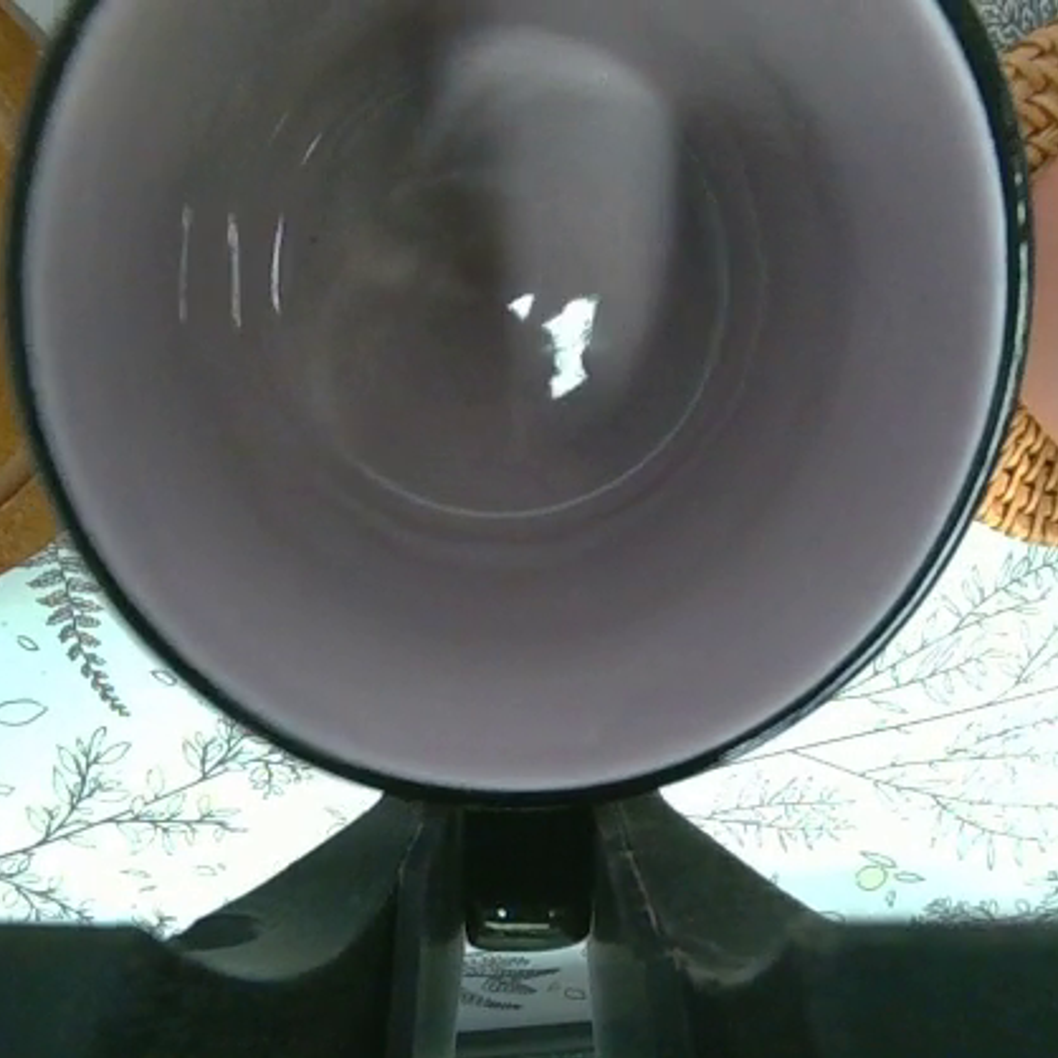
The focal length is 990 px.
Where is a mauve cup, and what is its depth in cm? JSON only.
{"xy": [517, 378], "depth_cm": 14.5}
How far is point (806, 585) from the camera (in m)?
0.10
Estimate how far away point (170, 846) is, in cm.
20.8
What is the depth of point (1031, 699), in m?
0.22
